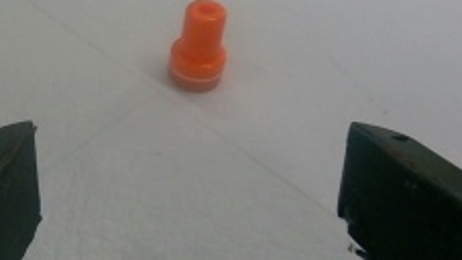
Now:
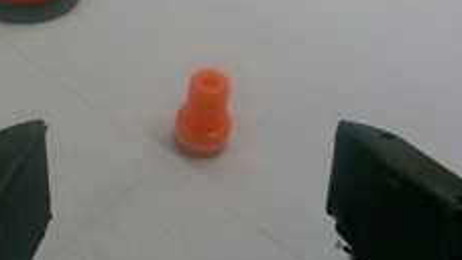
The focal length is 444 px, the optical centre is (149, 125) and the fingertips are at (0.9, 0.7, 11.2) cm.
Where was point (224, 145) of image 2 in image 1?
[219, 78]
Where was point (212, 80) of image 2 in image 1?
[208, 9]
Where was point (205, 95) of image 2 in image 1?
[201, 22]
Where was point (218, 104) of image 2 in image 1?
[213, 36]
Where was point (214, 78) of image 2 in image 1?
[210, 7]
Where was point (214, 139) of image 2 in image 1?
[209, 70]
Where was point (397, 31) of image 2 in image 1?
out of view
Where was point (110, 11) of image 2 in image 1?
out of view
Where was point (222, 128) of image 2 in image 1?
[217, 61]
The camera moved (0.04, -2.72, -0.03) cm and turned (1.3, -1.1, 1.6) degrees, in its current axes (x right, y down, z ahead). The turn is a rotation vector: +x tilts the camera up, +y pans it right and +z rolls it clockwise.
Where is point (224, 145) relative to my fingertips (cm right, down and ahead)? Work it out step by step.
Match in image 1: (219, 78)
Lens distortion: small
Without the rotation = (219, 78) rotated by (-1.3, 1.1, -1.6) degrees = (226, 86)
Shift in y = 86 - 145 = -59 px
Pixels from centre = 86 - 125 = -39 px
Depth = (focal length · move down - pixels from centre · move ahead) / shift = (444 · (-2.72) - (-39) · (-0.03)) / (-59) = (-1207.68 - 1.17) / (-59) = -1208.85 / (-59) = 20.5 cm
Right of the camera = (x - centre x) · depth / focal length = (224 - 149) · 20.5 / 444 = 3.5 cm
Down from the camera = (y - centre y) · depth / focal length = (145 - 125) · 20.5 / 444 = 0.9 cm
From the fingertips = (right, down, depth) - fingertips = (3.5, 0.9, 20.5) - (0.9, 0.7, 11.2) = (2.6, 0.2, 9.3) cm
Between the fingers? no
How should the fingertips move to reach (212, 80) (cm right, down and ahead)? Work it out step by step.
Match in image 1: (208, 9)
Lens distortion: small
Without the rotation = (208, 9) rotated by (-1.3, 1.1, -1.6) degrees = (213, 18)
Shift in y = 18 - 80 = -62 px
Pixels from centre = 18 - 125 = -107 px
Depth = (focal length · move down - pixels from centre · move ahead) / shift = (444 · (-2.72) - (-107) · (-0.03)) / (-62) = (-1207.68 - 3.21) / (-62) = -1210.89 / (-62) = 19.5 cm
Right of the camera = (x - centre x) · depth / focal length = (212 - 149) · 19.5 / 444 = 2.8 cm
Down from the camera = (y - centre y) · depth / focal length = (80 - 125) · 19.5 / 444 = -2.0 cm
From the fingertips = (right, down, depth) - fingertips = (2.8, -2.0, 19.5) - (0.9, 0.7, 11.2) = (1.9, -2.7, 8.3) cm
Between the fingers? no
